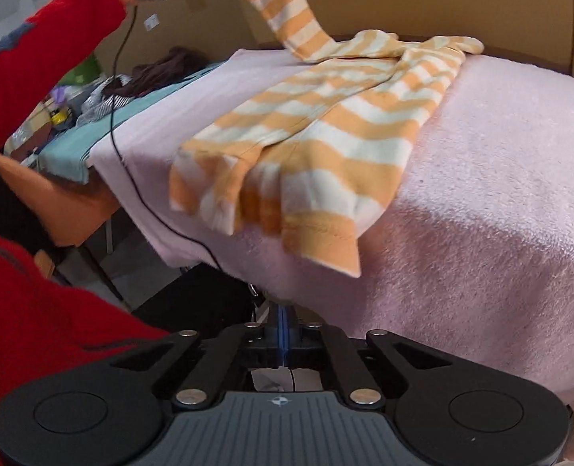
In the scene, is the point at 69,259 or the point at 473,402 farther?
the point at 69,259

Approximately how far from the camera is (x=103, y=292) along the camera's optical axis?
1146mm

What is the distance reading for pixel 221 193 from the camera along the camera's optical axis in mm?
222

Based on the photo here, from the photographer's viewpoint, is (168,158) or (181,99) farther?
(181,99)

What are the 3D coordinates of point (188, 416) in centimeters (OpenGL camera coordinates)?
(-2.0, -3.7, -4.9)

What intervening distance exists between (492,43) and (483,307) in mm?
458

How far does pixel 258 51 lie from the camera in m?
0.627

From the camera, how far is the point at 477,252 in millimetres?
139

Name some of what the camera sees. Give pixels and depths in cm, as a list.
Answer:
- pink fleece-covered table [497, 202]: 14.7 cm

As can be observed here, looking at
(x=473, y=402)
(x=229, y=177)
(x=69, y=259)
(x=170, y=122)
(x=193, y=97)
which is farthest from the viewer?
(x=69, y=259)

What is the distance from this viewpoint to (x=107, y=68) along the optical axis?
103.5cm

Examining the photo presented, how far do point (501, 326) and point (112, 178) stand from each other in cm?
51.1

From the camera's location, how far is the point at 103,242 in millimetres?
1347

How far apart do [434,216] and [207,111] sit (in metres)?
0.350

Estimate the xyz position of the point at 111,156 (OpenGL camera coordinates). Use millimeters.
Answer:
(-260, 115, -375)

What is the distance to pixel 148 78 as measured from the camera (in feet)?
2.315

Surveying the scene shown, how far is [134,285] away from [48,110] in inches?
42.62

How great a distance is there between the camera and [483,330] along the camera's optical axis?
0.519ft
